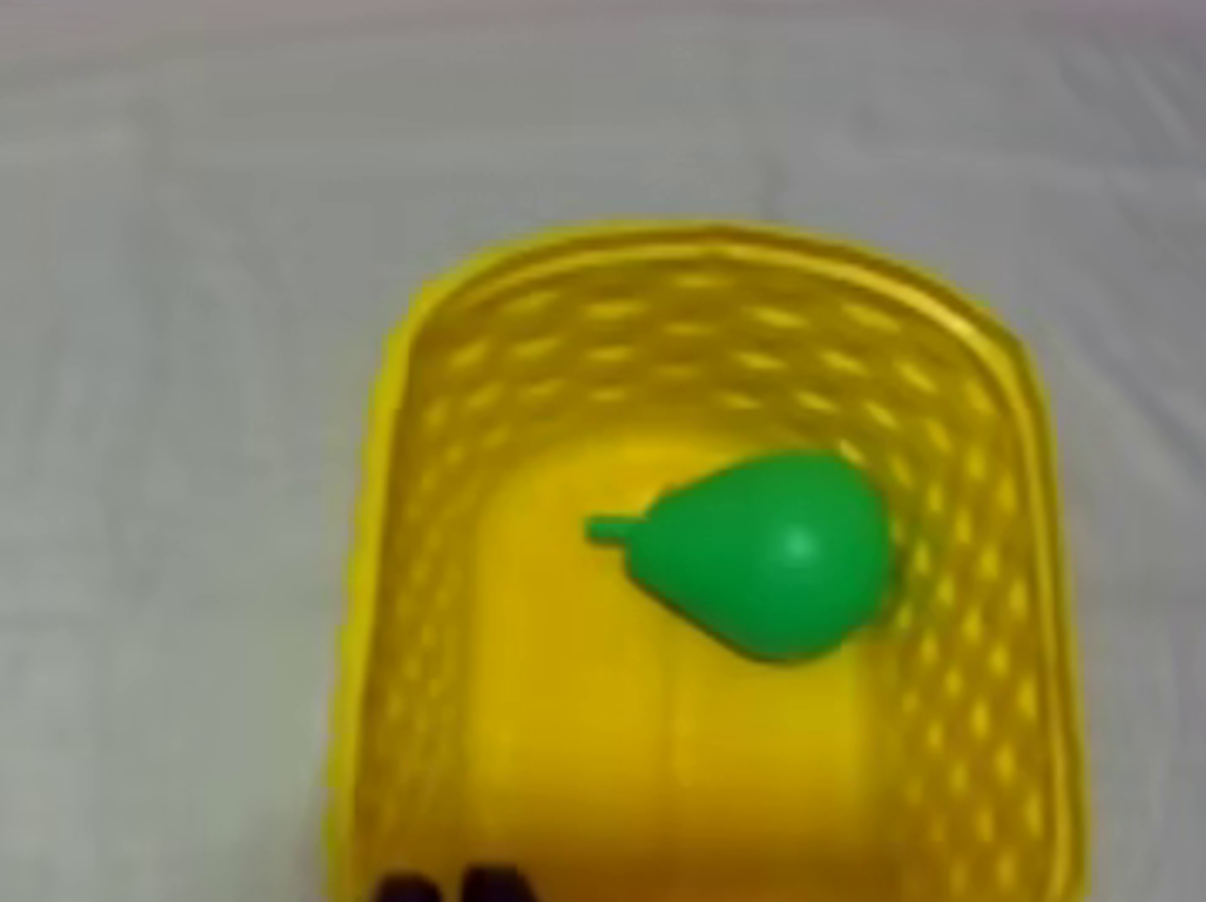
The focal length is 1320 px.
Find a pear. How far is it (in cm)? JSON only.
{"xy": [758, 548], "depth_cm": 37.3}
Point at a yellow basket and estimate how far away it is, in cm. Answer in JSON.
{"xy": [788, 829], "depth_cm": 38.9}
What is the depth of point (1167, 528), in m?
0.419
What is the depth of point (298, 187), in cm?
46.4
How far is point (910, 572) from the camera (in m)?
0.386
